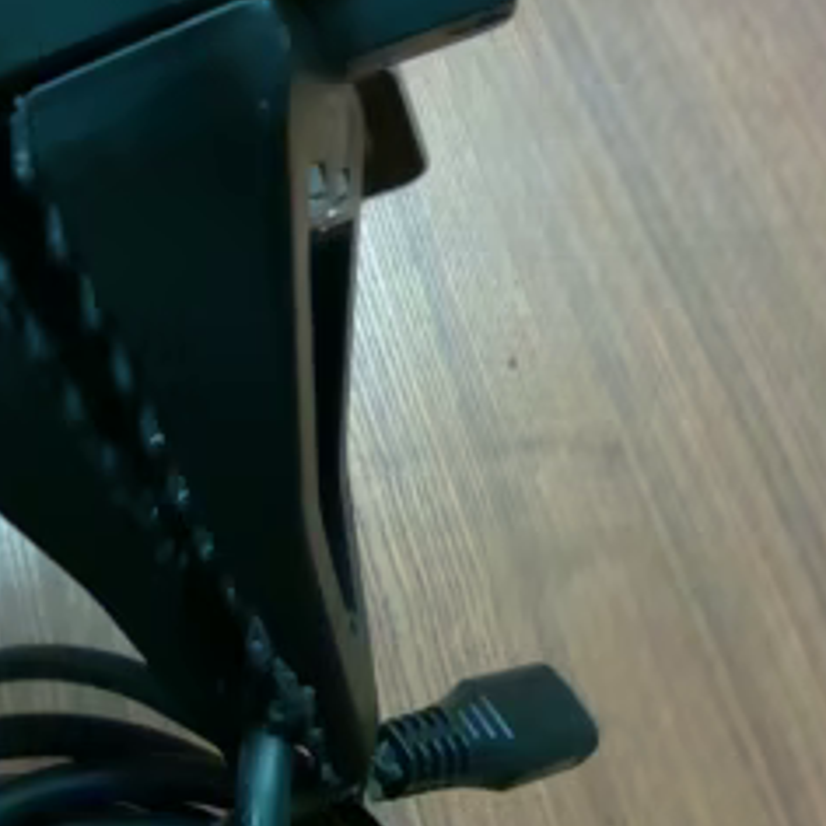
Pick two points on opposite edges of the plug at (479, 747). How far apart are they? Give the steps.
True span ≈ 1.3 cm
Endpoints: (464, 685), (490, 790)
Apparent span = √((490 - 464)² + (790 - 685)²) = 108 px
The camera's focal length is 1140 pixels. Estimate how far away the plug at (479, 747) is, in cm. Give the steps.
Distance from the camera = focal length × true span / apparent span = 1140 × 1.3 / 108 = 13.7 cm
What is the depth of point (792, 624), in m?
0.346
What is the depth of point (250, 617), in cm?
11.5
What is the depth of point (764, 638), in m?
0.341
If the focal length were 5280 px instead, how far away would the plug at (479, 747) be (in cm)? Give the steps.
Distance from the camera = focal length × true span / apparent span = 5280 × 1.3 / 108 = 63.6 cm
